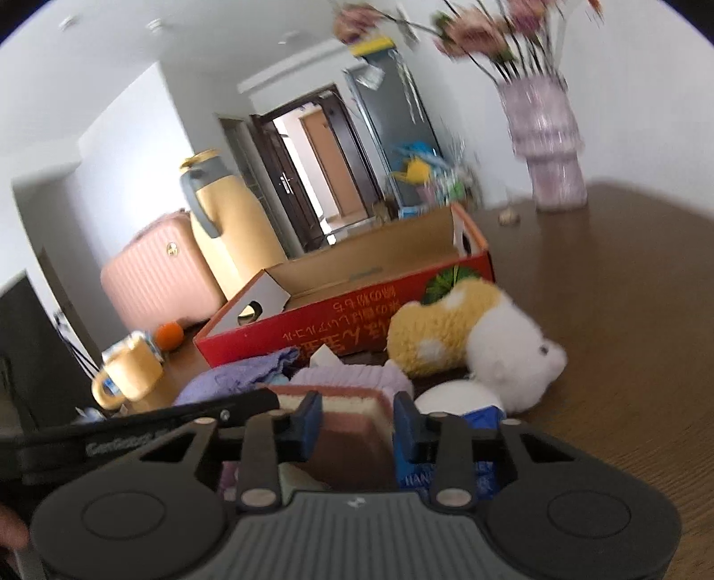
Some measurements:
### whats closer to the camera the surface at (373, 151) or the surface at (267, 242)
The surface at (267, 242)

### Check: the surface at (543, 186) nearer than 30 cm to camera? Answer yes or no.
No

### Out of the surface at (251, 314) and the surface at (255, 241), which is closer in?
The surface at (251, 314)

### Range to the surface at (271, 49)?
288.3 cm

### Estimate depth: the surface at (369, 159).
421.5 cm

### What distance separates the surface at (267, 242) from the surface at (369, 159)?
421.4 cm

### How far would I have to move to get from the surface at (255, 241) to the surface at (271, 49) in a straight line?
397.3 cm

